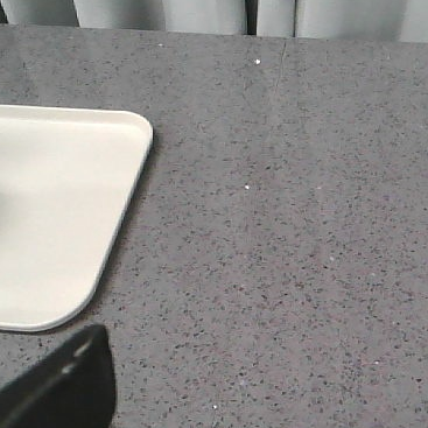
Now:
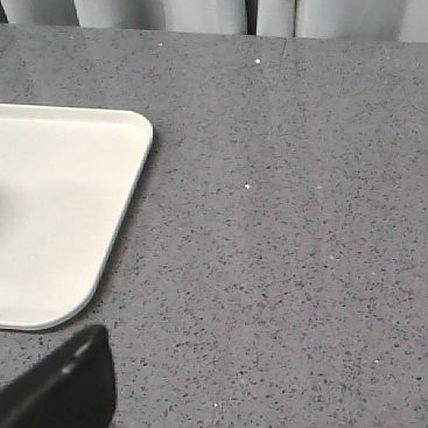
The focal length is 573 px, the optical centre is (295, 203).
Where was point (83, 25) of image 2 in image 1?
[83, 25]
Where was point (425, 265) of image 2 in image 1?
[425, 266]
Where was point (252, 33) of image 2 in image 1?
[252, 33]
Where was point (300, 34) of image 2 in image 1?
[300, 34]
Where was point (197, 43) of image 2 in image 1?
[197, 44]
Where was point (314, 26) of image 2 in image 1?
[313, 26]
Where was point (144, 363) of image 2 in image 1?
[143, 364]
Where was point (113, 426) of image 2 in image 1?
[112, 427]
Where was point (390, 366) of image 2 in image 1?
[390, 368]
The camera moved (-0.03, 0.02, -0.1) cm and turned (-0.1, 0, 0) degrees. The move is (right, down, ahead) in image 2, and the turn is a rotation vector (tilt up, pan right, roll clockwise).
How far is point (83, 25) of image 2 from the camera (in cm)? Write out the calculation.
In image 1: (83, 25)
Lens distortion: small
Corrected for the turn = (83, 25) rotated by (0.1, 0, 0) degrees = (83, 24)
Shift in y = 24 - 25 = -1 px, too small to triangulate
Depth ≈ 64.9 cm
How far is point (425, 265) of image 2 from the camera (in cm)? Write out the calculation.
In image 1: (425, 266)
Lens distortion: small
Corrected for the turn = (425, 266) rotated by (0.1, 0, 0) degrees = (425, 265)
Shift in x = 425 - 425 = 0 px, too small to triangulate
Depth ≈ 41.0 cm
